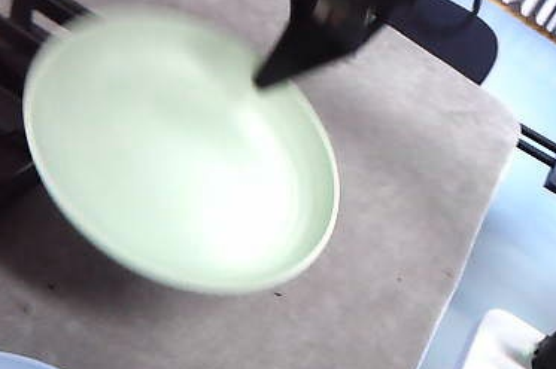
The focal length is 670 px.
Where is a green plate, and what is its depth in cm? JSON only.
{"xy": [194, 174], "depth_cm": 45.7}
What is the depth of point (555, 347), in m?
0.570
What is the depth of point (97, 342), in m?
0.445
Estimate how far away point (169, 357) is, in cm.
45.9
